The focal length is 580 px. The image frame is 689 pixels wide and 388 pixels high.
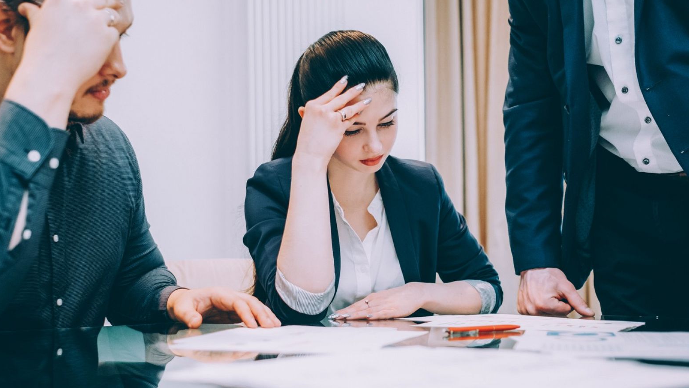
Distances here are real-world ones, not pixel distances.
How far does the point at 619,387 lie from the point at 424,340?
0.97 ft

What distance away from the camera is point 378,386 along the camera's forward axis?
1.48 feet

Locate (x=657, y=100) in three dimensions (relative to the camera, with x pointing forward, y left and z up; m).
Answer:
(1.03, -0.56, 0.17)

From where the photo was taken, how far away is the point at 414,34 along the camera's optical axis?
309cm

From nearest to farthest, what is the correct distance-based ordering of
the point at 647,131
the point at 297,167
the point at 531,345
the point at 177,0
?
the point at 531,345
the point at 647,131
the point at 297,167
the point at 177,0

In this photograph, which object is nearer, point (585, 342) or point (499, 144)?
point (585, 342)

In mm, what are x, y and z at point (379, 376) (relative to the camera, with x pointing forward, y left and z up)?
(490, -30, -155)

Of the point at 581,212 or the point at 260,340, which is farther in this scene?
the point at 581,212

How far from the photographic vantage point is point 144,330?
3.04 feet

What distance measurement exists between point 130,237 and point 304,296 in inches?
16.8

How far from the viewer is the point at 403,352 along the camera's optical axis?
2.03ft

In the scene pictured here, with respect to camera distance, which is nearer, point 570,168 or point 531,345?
point 531,345

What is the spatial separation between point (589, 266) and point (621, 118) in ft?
1.05

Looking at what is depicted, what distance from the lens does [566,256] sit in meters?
1.22

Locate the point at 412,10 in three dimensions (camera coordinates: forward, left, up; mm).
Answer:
(3077, -363, 975)

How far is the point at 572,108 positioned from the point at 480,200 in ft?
6.48

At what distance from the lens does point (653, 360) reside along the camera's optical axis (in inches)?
21.4

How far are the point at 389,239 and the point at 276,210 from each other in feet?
1.02

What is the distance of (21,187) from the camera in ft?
2.39

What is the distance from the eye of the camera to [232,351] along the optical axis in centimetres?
67

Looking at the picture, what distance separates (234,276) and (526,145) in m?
0.98

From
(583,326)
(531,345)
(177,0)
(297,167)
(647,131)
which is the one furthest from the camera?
(177,0)

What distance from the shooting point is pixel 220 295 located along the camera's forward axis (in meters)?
1.03
